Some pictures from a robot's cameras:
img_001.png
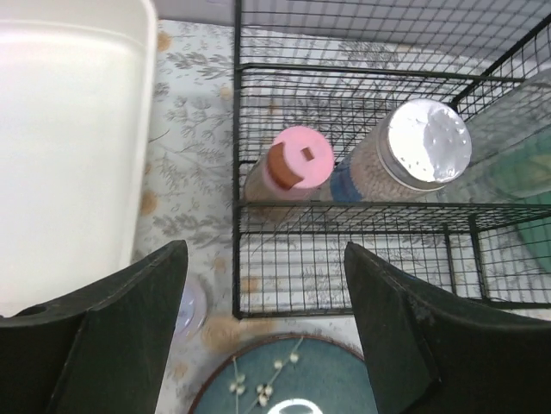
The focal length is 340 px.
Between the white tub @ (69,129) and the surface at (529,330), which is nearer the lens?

The surface at (529,330)

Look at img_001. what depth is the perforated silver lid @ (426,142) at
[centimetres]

20.5 cm

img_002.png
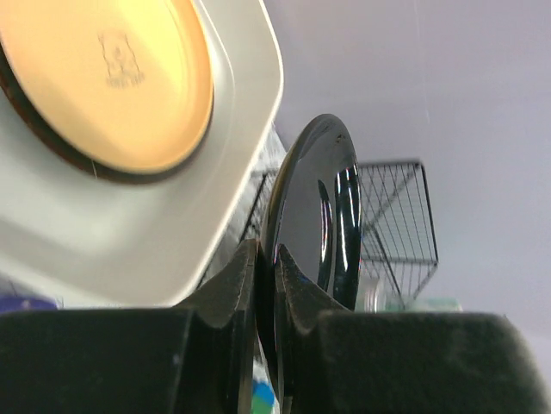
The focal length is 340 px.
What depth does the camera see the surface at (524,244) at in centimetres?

57.3 cm

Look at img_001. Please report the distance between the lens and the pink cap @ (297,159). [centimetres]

23.5 cm

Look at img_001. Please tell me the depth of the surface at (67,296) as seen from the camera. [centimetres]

8.7 cm

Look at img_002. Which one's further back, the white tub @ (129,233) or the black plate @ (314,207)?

The white tub

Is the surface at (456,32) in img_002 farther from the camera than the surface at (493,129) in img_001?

Yes

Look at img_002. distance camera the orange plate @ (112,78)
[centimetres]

28.2 cm

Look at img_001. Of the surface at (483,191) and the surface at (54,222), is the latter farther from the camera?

Yes

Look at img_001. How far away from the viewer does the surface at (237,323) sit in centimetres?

34.4 cm

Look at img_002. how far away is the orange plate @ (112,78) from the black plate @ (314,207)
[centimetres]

20.9 cm

